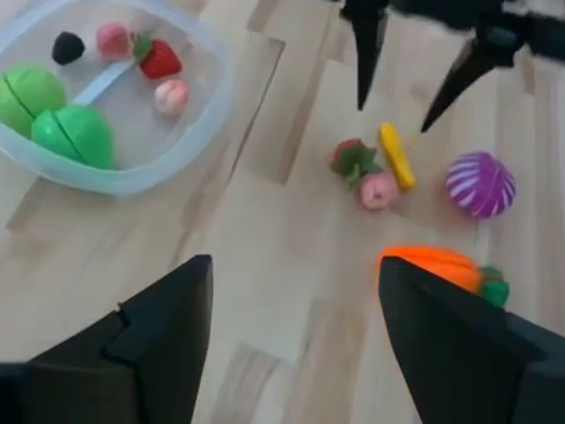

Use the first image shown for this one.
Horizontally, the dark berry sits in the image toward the left.
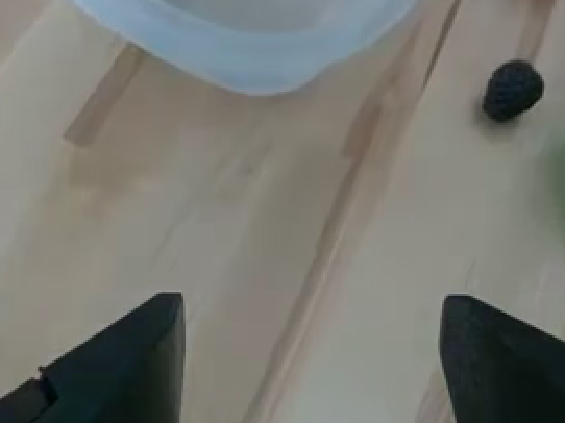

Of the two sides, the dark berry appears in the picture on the right.
